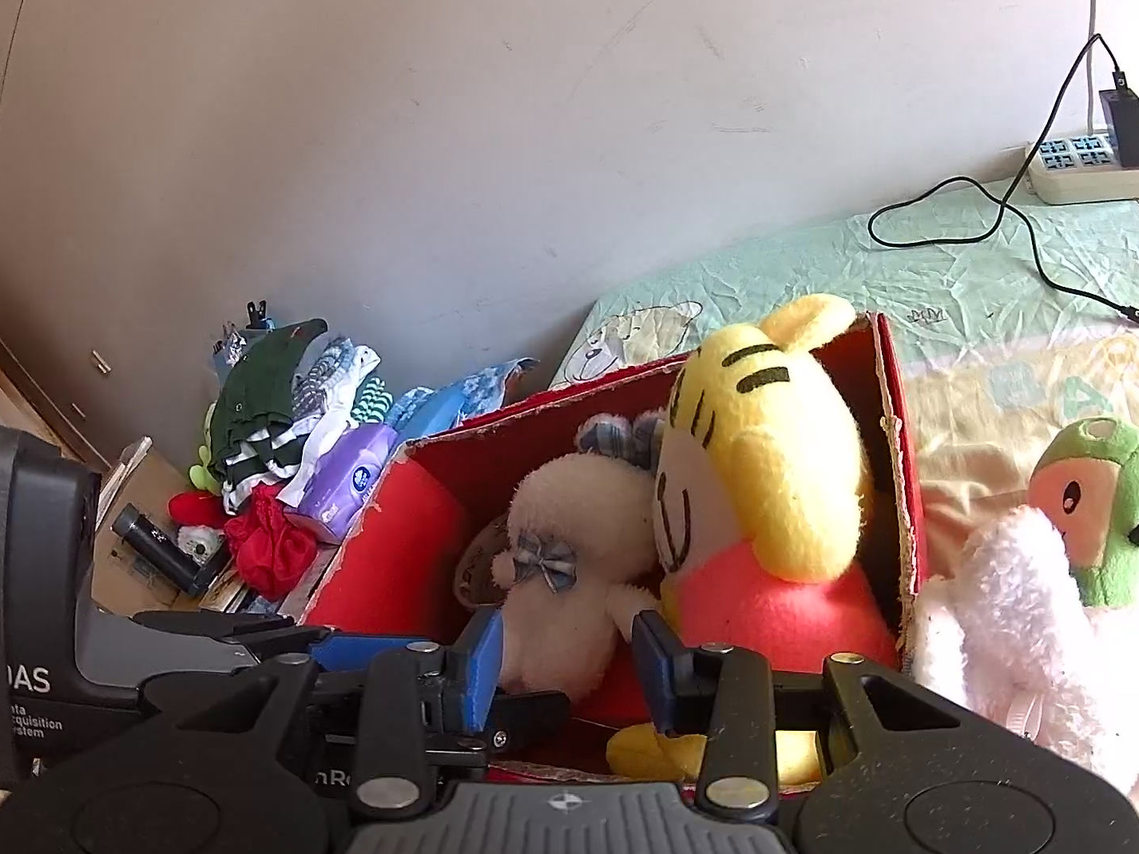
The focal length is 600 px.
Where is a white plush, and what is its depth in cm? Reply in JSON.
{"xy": [590, 501], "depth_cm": 26.8}
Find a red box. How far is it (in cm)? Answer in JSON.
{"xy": [390, 577], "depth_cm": 34.8}
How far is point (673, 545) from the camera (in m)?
0.209
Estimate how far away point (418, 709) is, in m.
0.074
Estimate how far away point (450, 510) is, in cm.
40.0
